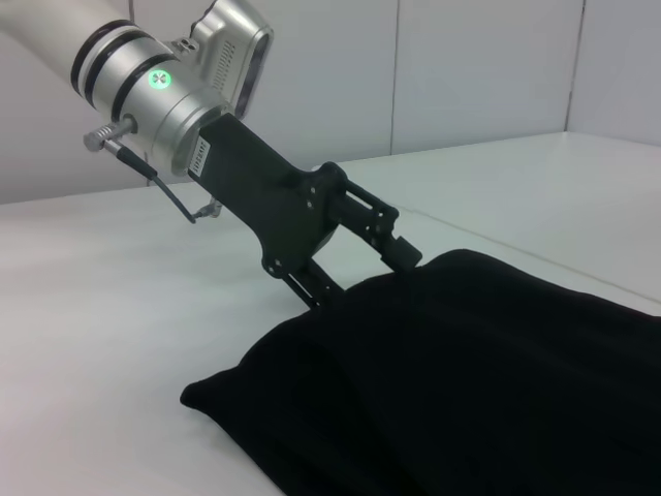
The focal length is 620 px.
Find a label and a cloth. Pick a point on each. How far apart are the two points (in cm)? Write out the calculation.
Label: at (198, 160), depth: about 40.5 cm
Cloth: at (460, 376), depth: about 36.3 cm
Gap in the image plane: about 20.7 cm
Depth gap = 40.5 - 36.3 = 4.2 cm
Straight-line distance = sqrt(gap in the image plane^2 + depth gap^2) = sqrt(20.7^2 + 4.2^2) = 21.1 cm
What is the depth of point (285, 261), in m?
0.40
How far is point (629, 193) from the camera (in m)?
0.79
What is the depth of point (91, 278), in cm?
52.0
